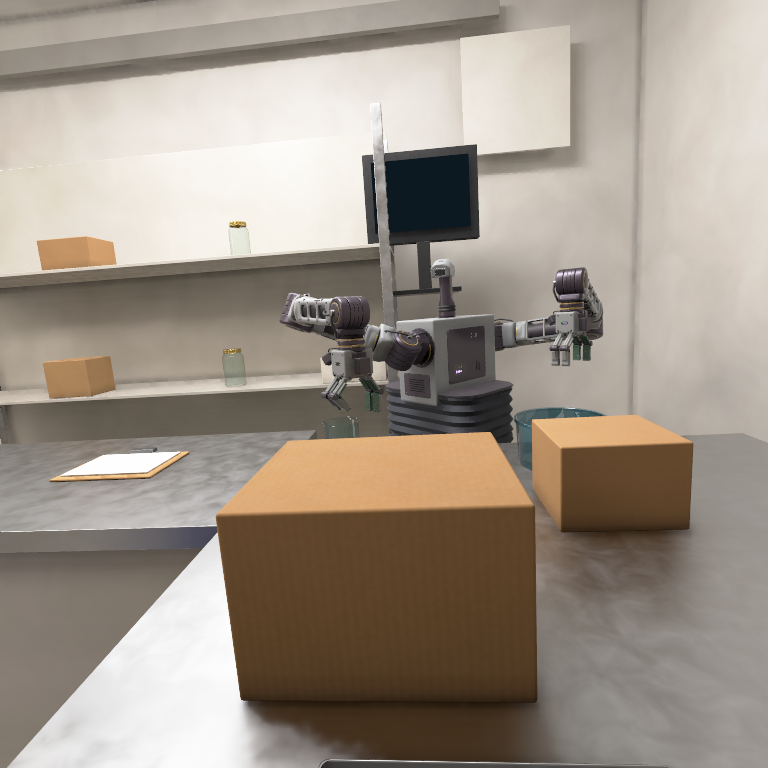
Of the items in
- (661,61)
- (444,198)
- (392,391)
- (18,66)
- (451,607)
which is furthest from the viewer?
(18,66)

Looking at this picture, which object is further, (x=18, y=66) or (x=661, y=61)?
(x=18, y=66)

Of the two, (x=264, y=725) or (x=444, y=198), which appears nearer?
(x=264, y=725)

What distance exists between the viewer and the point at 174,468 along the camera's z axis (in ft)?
4.254

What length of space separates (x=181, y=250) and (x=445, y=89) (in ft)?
5.541

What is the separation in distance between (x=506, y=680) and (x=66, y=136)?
344.8 centimetres

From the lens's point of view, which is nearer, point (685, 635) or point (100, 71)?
point (685, 635)

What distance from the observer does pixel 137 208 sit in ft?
7.793

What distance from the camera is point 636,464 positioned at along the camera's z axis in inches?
29.98

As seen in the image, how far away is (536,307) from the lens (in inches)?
101.99

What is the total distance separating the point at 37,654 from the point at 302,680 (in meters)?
0.992

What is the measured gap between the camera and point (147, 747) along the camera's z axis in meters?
0.441

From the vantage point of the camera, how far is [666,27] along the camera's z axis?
6.886 ft

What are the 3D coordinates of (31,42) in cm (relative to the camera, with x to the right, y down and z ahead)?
(-203.1, -196.8, 255.5)

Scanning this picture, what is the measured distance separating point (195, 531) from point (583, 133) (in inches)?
105.91

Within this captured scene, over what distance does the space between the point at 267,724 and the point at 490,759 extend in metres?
0.224

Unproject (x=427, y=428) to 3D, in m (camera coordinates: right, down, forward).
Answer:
(0.155, 0.159, 1.585)

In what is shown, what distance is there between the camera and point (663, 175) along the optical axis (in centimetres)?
219.0

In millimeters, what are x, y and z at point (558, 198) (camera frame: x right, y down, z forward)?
(977, -1039, 2484)

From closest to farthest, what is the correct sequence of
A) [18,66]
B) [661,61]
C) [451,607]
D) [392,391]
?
[451,607]
[392,391]
[661,61]
[18,66]

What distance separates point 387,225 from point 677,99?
1490 millimetres

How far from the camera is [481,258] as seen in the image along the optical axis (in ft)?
8.425

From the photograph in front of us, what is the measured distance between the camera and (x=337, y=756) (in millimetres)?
420
